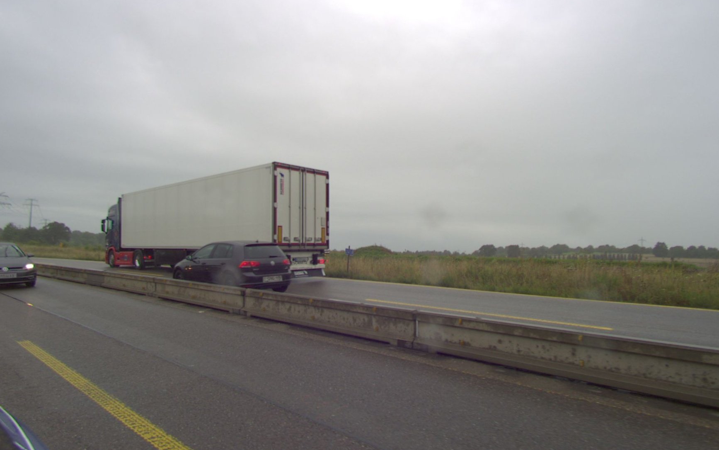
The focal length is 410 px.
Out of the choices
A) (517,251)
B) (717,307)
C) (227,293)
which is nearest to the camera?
(227,293)

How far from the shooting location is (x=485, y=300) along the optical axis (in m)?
10.2

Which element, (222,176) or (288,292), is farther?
(222,176)

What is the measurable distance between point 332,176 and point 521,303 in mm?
7107

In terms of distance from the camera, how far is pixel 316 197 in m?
13.1

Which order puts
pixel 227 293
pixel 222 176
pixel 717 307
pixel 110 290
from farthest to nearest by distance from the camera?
pixel 222 176
pixel 110 290
pixel 717 307
pixel 227 293

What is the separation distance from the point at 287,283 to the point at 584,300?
7.18m

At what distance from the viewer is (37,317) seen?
7.86m

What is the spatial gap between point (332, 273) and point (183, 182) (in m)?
11.0

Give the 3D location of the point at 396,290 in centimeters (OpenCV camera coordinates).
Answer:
(111, 189, 1236)

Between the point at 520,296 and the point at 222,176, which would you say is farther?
the point at 222,176

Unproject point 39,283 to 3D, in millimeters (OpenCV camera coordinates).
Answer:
(-11934, 2099, 15156)

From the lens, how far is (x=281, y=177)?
1353 centimetres

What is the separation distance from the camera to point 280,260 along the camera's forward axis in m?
9.13

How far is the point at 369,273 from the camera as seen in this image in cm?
1778

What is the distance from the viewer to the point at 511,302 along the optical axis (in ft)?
31.9

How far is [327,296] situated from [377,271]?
9939mm

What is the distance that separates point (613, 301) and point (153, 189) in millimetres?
19181

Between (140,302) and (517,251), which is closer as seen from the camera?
(140,302)

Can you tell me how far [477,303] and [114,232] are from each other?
70.6ft

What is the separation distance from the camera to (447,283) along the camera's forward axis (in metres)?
14.3

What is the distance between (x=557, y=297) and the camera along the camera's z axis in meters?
12.0

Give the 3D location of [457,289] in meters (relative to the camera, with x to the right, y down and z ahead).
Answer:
(2.97, 1.89, 12.56)
